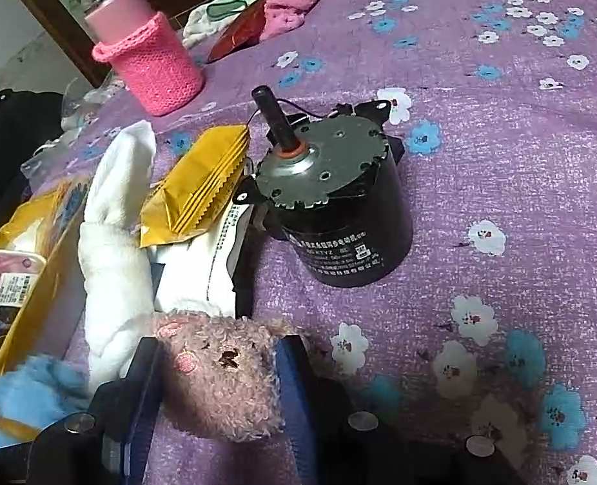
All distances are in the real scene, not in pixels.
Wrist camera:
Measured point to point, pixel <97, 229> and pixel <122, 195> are 2.8 centimeters apart.
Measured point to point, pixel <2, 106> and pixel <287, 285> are 147.5 centimeters apart.
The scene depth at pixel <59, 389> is 13.5 centimeters.
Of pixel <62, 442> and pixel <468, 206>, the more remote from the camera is pixel <468, 206>.
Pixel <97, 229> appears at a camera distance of 22.1 centimeters.
